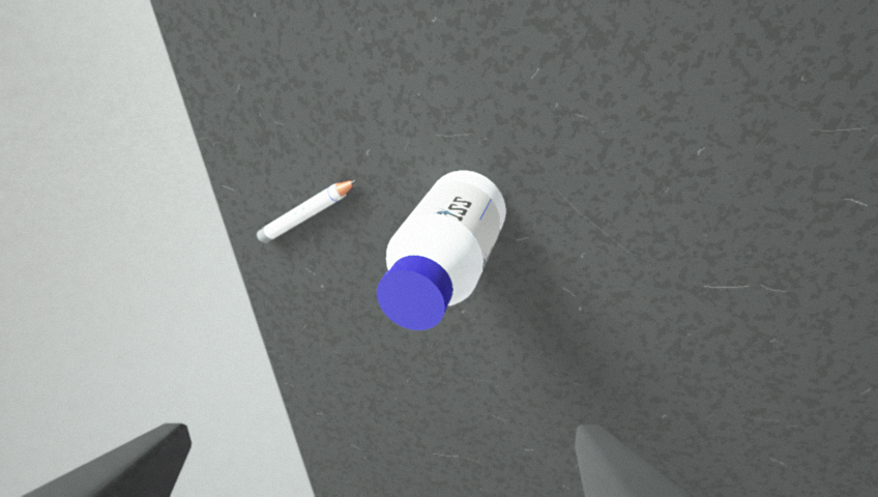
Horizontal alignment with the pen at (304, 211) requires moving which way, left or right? left
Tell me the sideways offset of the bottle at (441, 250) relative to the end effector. 1.5 centimetres right
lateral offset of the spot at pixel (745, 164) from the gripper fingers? 15.4 centimetres right
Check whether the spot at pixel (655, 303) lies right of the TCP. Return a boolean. true
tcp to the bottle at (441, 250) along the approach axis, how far about 9.2 centimetres
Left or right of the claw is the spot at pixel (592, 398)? right
